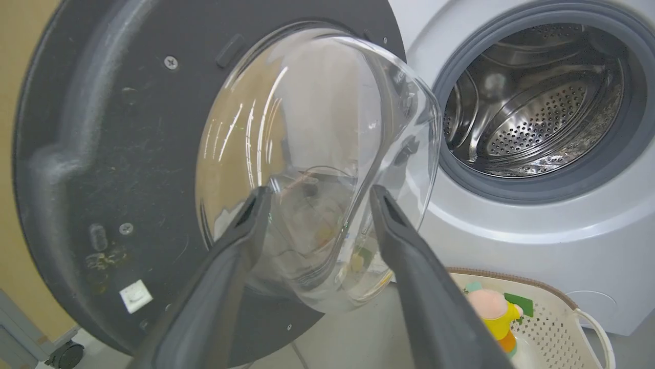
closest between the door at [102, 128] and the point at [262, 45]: door at [102, 128]
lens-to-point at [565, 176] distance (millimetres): 447
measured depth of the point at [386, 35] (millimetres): 326
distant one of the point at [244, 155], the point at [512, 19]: point at [512, 19]
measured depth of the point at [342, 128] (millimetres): 227
